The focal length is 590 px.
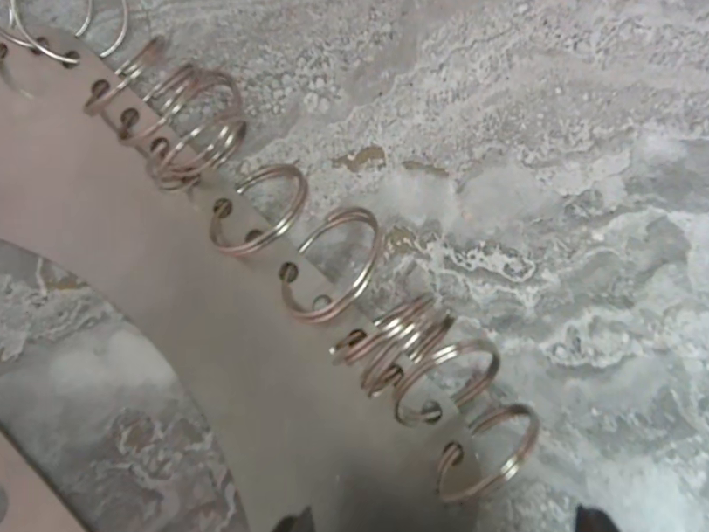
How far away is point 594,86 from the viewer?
0.420 ft

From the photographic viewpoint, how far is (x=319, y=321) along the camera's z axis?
130 mm

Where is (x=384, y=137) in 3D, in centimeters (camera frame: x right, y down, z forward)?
(0.8, -2.8, 13.4)

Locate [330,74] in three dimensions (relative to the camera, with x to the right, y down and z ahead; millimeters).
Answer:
(-5, -42, 138)

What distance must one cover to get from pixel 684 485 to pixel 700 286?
0.038 m

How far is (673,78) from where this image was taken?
0.411 feet

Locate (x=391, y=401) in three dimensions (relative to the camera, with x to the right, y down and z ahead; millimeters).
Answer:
(9, 26, 125)

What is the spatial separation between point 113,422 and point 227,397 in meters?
0.023

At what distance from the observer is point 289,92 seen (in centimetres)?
13.9

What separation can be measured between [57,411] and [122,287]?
0.085 feet

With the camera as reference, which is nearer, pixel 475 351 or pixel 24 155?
pixel 475 351

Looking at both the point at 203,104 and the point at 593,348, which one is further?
the point at 203,104

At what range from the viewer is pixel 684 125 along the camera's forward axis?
0.124m

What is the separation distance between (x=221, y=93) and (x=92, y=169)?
3.2 cm

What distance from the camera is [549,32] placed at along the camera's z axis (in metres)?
0.131

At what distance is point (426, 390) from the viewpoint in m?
0.125

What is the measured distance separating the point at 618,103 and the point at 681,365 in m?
0.056

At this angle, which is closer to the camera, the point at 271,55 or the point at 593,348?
the point at 593,348

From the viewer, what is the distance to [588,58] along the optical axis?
0.424 feet

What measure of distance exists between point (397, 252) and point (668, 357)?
61mm

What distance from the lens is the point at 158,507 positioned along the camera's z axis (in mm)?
130
